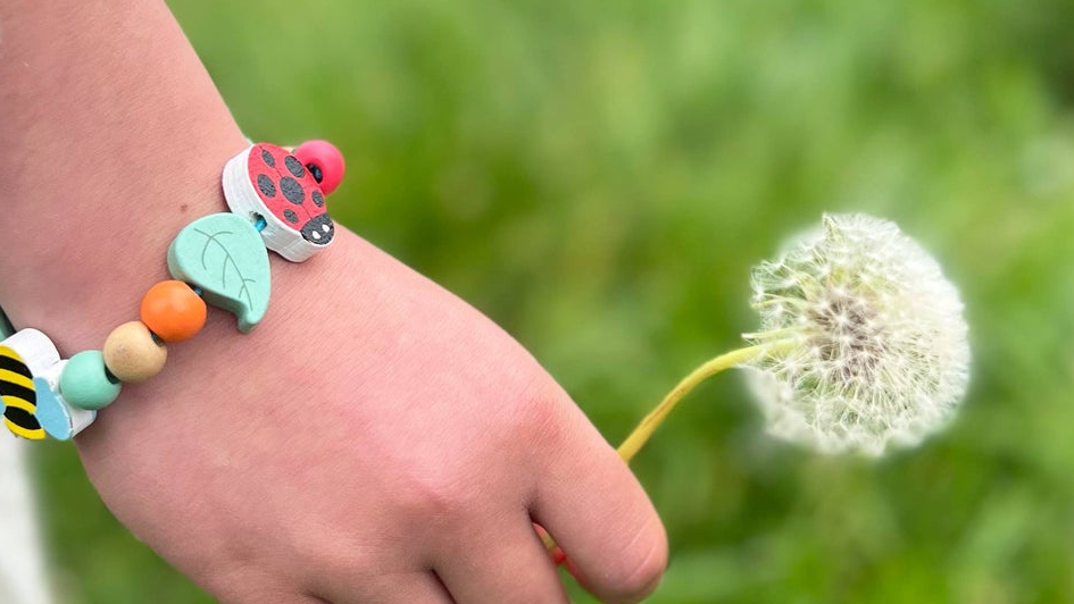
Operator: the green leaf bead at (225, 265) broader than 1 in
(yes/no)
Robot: no
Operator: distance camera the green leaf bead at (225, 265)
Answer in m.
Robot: 0.334
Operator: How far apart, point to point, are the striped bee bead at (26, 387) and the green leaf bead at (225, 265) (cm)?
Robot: 3.5
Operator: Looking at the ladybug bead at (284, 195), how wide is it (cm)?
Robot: 1.7
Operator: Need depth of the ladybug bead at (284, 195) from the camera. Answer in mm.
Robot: 343
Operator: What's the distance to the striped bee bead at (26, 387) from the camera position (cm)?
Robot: 33.7
